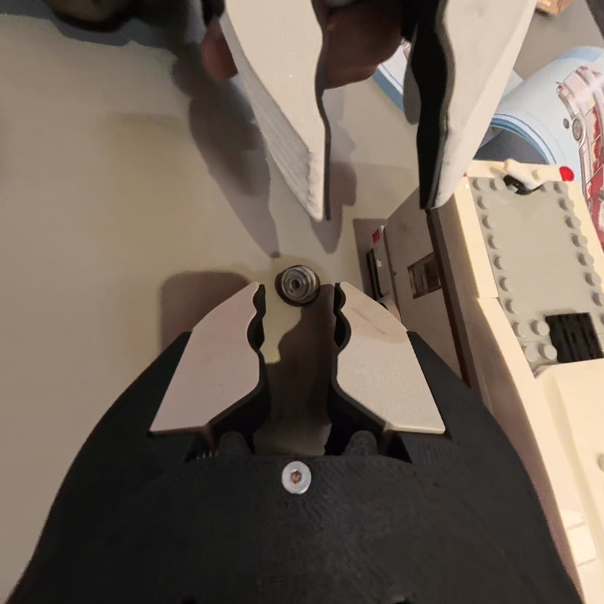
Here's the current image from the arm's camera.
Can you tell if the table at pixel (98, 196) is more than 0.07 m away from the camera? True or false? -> true
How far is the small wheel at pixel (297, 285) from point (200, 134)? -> 0.120 m
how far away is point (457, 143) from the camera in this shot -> 0.069 m
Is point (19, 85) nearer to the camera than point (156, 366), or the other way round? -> point (156, 366)
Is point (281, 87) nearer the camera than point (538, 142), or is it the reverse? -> point (281, 87)
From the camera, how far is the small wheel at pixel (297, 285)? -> 0.146 m
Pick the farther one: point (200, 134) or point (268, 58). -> point (200, 134)
